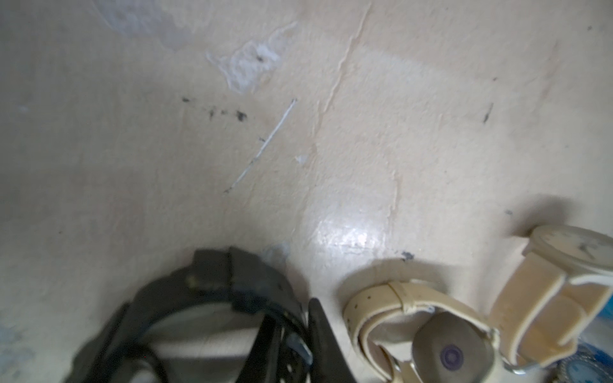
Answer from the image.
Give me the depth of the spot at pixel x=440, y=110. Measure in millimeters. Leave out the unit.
84

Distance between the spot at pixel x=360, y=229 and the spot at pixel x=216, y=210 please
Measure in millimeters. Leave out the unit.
58

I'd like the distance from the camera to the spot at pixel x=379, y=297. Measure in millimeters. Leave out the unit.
91

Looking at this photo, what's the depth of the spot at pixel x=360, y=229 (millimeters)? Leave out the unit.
91

